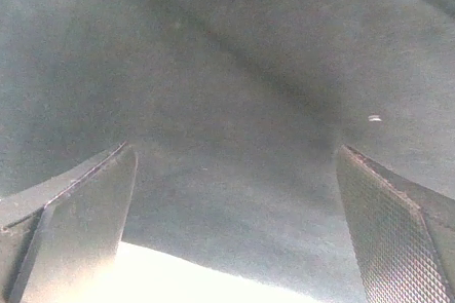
### fingers to the black cloth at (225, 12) how far
I need it in cm. Round it. Format: JSON
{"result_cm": 5}

